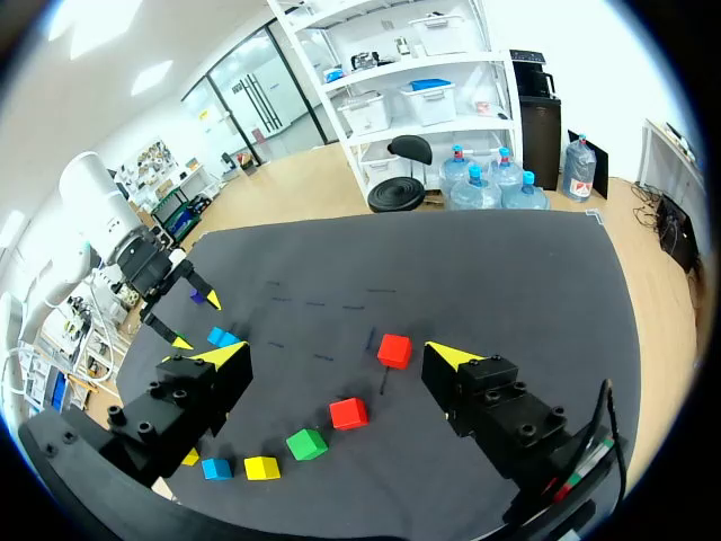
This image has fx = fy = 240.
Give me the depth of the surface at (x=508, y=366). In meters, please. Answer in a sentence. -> Measured from the camera, the surface at (x=508, y=366) is 0.063 meters away.
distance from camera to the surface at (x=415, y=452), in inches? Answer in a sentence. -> The distance from the camera to the surface at (x=415, y=452) is 7.1 inches.
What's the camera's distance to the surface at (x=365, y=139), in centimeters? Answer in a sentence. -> In this image, the depth of the surface at (x=365, y=139) is roughly 143.5 centimeters.
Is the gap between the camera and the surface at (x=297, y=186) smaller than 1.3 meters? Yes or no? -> No.
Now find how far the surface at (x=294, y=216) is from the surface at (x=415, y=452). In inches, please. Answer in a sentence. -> The distance separating the surface at (x=415, y=452) and the surface at (x=294, y=216) is roughly 88.1 inches.
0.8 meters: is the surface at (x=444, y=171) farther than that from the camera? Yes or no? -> Yes.
